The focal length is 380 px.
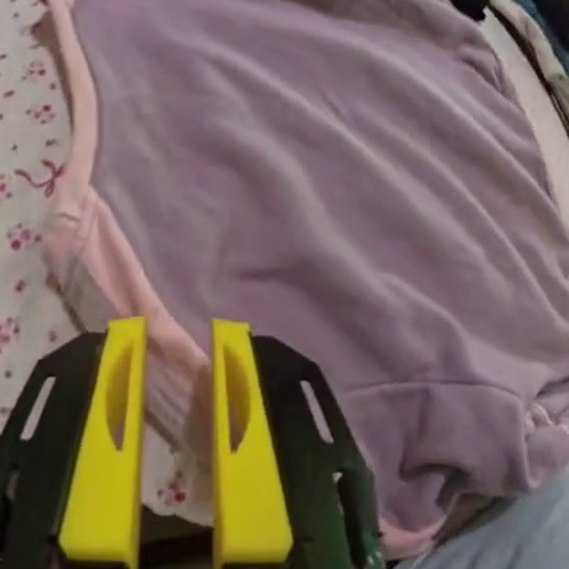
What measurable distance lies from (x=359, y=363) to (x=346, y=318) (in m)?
0.03

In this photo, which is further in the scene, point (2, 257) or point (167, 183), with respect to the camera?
point (167, 183)

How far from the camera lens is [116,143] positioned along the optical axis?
22.0 centimetres

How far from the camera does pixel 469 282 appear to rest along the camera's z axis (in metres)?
0.34

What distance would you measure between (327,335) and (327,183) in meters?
0.11

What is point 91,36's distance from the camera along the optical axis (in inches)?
9.26

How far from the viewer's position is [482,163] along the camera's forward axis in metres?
0.42

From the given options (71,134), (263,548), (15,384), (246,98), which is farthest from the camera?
(246,98)

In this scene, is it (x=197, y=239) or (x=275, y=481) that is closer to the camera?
(x=275, y=481)

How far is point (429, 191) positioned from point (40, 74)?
334 mm

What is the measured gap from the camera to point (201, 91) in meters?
0.26

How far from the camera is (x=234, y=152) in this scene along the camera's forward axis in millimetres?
255

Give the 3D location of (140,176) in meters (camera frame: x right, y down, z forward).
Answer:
(-0.087, -0.070, 0.221)

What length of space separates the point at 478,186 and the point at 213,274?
1.076 ft

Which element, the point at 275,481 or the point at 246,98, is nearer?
the point at 275,481

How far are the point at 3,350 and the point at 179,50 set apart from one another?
0.26m

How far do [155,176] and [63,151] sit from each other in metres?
0.06

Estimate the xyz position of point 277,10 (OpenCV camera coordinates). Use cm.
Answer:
(1.0, -27.0, 32.6)

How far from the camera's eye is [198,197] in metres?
0.23

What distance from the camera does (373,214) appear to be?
0.30 meters

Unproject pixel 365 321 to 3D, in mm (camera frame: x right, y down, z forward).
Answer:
(57, 24, 265)

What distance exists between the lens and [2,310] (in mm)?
161

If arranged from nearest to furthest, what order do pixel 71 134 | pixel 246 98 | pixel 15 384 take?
1. pixel 15 384
2. pixel 71 134
3. pixel 246 98
